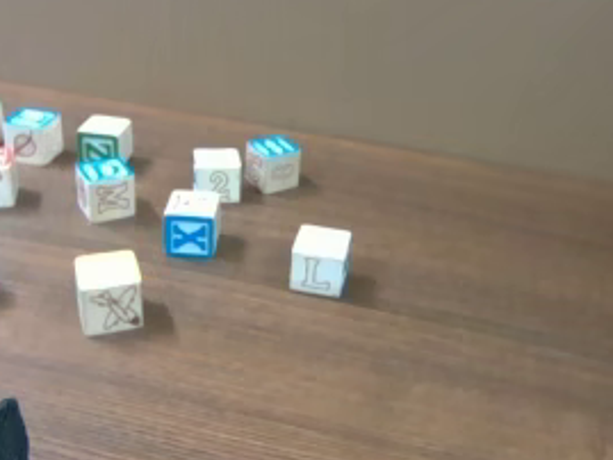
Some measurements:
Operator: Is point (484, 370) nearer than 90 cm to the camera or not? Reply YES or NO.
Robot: YES.
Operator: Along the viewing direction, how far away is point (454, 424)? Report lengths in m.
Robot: I'd estimate 0.353 m.
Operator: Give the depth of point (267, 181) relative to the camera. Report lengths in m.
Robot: I'd estimate 0.535 m.
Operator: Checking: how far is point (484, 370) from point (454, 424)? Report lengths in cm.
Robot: I get 4.6 cm.
